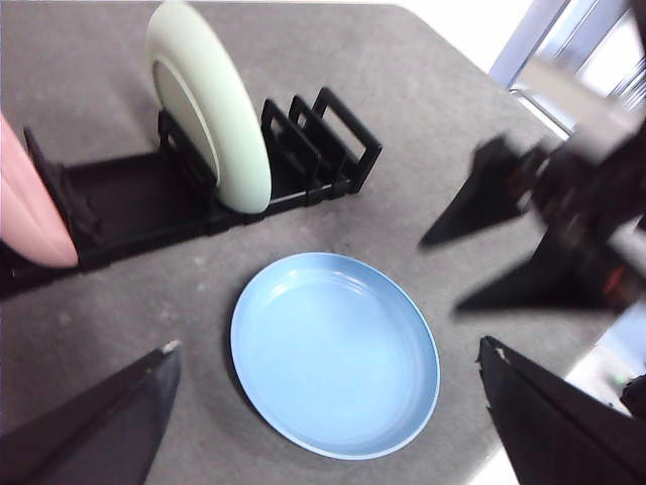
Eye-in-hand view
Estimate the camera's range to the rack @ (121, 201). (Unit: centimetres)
46 centimetres
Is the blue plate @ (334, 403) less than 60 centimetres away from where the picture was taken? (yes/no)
Yes
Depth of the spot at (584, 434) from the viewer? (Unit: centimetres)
8 centimetres
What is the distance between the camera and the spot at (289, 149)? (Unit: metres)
0.56 metres
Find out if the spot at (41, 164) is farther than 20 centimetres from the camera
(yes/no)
Yes
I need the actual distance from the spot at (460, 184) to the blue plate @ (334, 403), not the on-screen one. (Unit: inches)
17 inches
